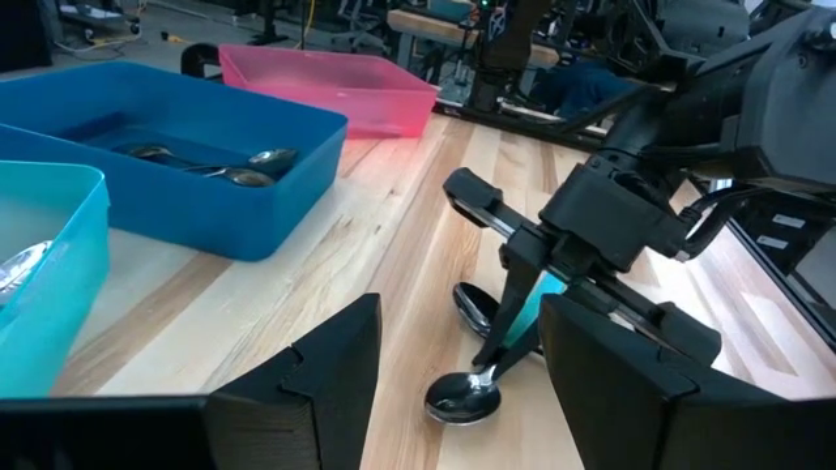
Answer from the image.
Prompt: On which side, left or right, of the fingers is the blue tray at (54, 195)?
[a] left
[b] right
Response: a

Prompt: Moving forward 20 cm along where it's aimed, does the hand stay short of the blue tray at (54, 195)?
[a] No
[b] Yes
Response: a

